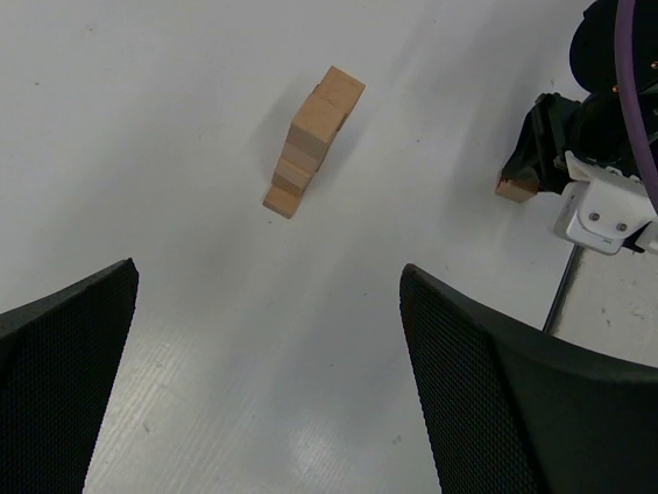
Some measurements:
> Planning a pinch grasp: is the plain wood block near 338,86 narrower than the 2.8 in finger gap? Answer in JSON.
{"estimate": true}
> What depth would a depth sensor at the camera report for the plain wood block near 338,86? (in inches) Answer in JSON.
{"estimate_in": 13.2}
